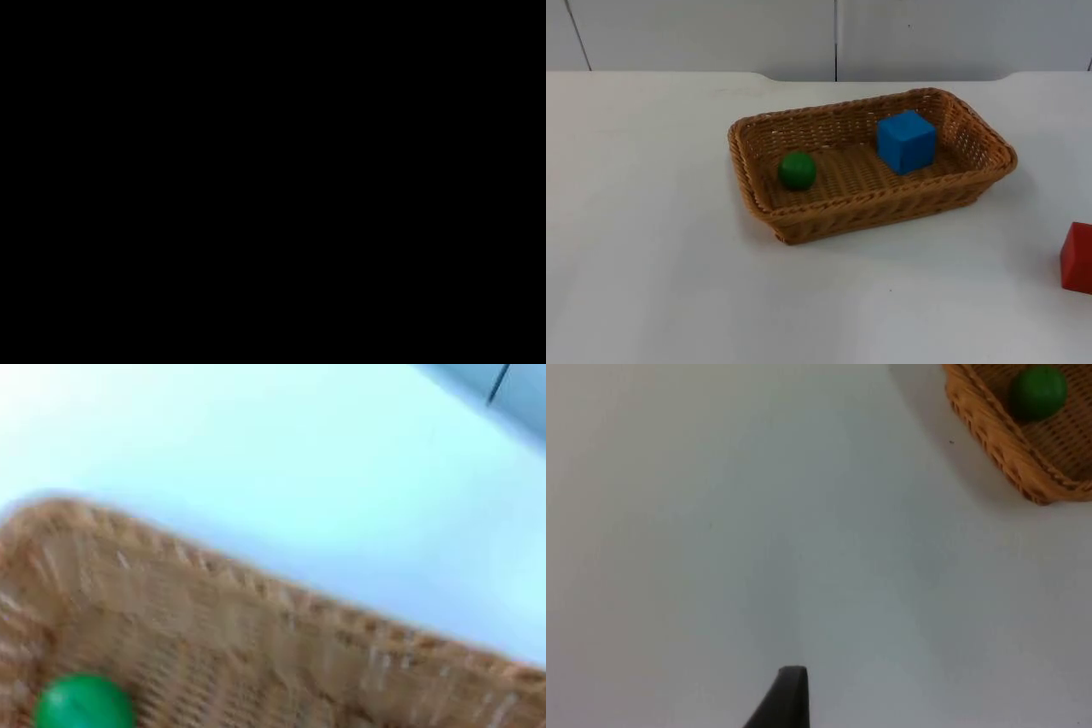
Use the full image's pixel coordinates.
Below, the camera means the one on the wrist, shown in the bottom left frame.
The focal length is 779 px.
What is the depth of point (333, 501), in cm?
40.5
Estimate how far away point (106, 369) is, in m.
0.425
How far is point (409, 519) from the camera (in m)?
0.402
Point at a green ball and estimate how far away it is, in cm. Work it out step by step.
Pixel: (84, 720)
Opposite edges: (33, 722), (135, 722)
Apparent span = 135 - 33 = 102 px
Physical span ≈ 4.3 cm
Distance = focal length · physical span / apparent span = 779 · 4.3 / 102 = 32.8 cm
